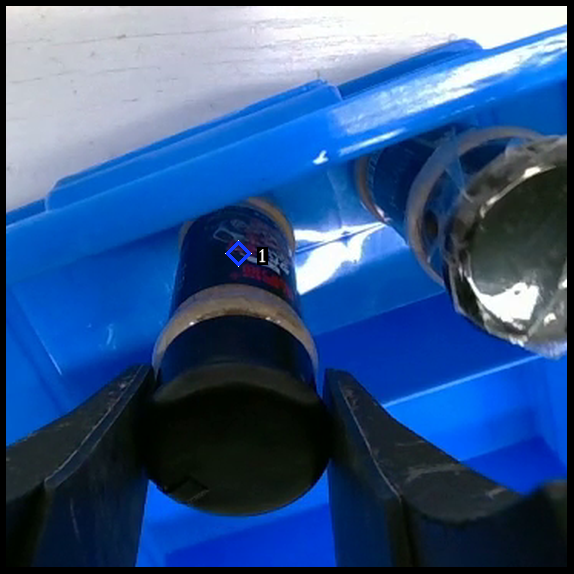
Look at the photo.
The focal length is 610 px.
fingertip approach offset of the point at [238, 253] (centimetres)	3.0
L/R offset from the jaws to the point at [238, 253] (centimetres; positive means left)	0.1
